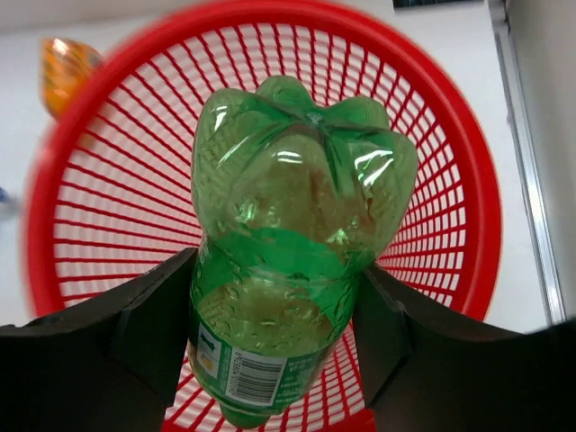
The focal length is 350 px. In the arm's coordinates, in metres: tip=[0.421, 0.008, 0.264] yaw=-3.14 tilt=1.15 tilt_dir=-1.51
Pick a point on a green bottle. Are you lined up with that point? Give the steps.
Green bottle: pixel (302, 184)
Spot straight below the gripper: (273, 260)
Offset right in the picture ≈ 0.018 m
Offset up in the picture ≈ 0.011 m
Picture right, in the arm's axes = (cos(yaw), sin(yaw)) = (cos(-3.14), sin(-3.14)) = (-1.000, -0.002)
Picture up, in the arm's axes = (-sin(yaw), cos(yaw)) = (0.002, -1.000)
Move = offset right × picture right + offset up × picture up = 0.018 × (-1.000, -0.002) + 0.011 × (0.002, -1.000) = (-0.018, -0.011) m
Target = tip + move = (0.421, 0.008) + (-0.018, -0.011) = (0.403, -0.003) m
Distance to move = √((-0.018)² + (-0.011)²) = 0.021 m
Lined up (within 0.02 m)? 0.021 ≥ 0.02, so no
